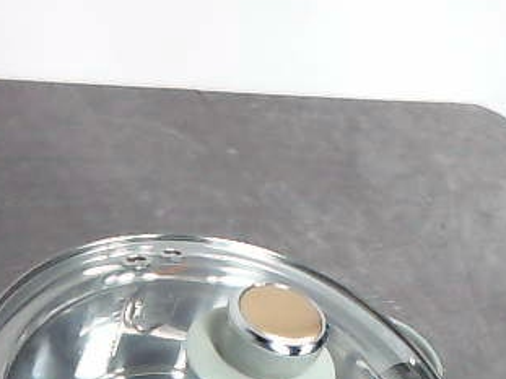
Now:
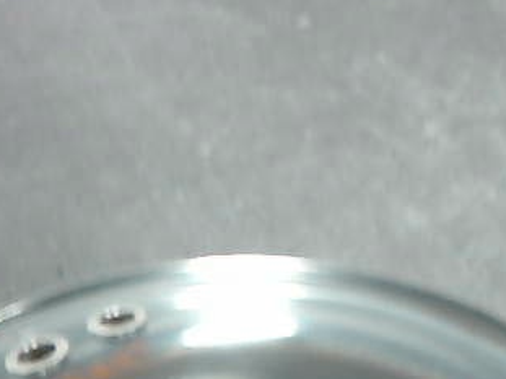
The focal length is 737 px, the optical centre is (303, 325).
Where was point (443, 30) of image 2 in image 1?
[325, 178]
